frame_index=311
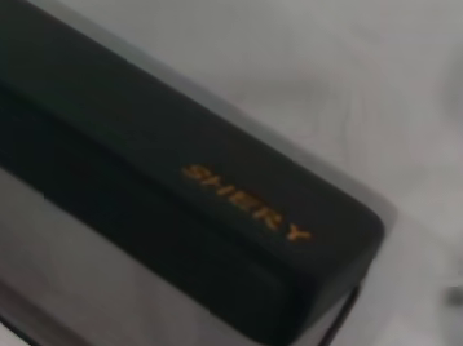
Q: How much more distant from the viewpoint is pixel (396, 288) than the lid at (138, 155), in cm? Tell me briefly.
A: In this image, pixel (396, 288) is behind the lid at (138, 155) by roughly 5.2 cm.
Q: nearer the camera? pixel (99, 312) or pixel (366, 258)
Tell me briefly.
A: Comparing pixel (99, 312) with pixel (366, 258), the nearer to the camera is pixel (366, 258).
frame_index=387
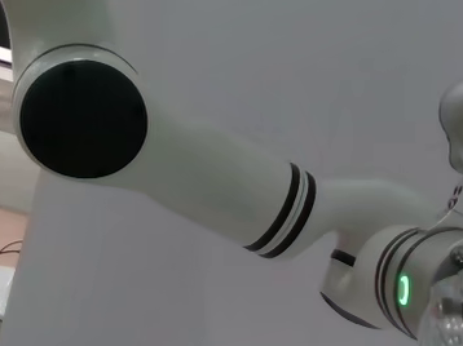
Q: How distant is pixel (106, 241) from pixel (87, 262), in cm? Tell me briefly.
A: A straight line from pixel (87, 262) to pixel (106, 241) would be 2.7 cm long.
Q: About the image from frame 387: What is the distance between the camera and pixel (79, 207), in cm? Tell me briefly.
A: From where the picture was taken, pixel (79, 207) is about 71.9 cm away.
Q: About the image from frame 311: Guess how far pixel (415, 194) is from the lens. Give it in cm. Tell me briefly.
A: The distance from the camera to pixel (415, 194) is 23.0 cm.
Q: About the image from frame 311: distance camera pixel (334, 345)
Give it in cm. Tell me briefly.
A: The distance from the camera to pixel (334, 345) is 22.7 cm.
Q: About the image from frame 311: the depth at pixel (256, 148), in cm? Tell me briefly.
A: The range from the camera to pixel (256, 148) is 21.5 cm.
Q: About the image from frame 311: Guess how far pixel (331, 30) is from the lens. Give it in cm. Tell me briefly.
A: Relative to the camera, pixel (331, 30) sits at a depth of 24.8 cm.
